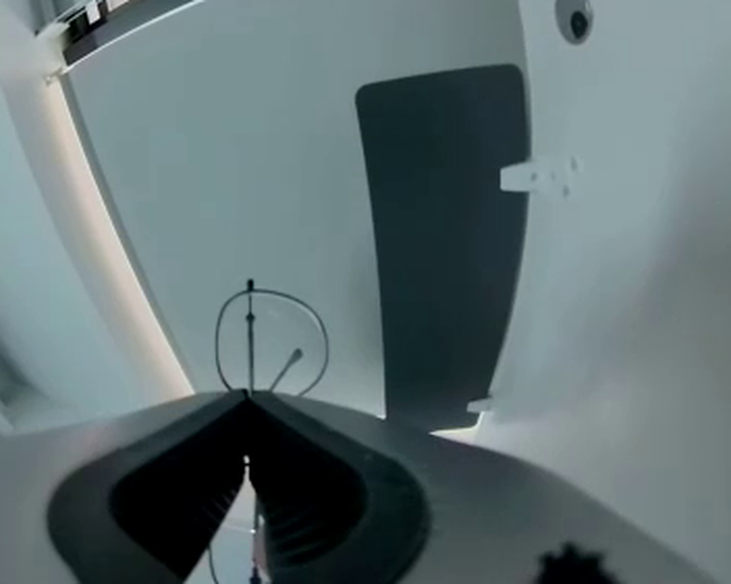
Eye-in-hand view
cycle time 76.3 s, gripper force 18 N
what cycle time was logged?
The logged cycle time was 76.3 s.

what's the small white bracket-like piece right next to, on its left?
the dark rounded panel

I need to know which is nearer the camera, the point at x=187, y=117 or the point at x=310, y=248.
point at x=187, y=117

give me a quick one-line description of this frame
A wrist or gripper camera looks past dark gripper parts at a pale, smooth surface with a dark rounded panel, a thin wire loop and a small white bracket.

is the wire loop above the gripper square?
no, it's roughly round

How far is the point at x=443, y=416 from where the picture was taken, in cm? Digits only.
82.6

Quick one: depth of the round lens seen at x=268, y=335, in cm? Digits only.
91.1

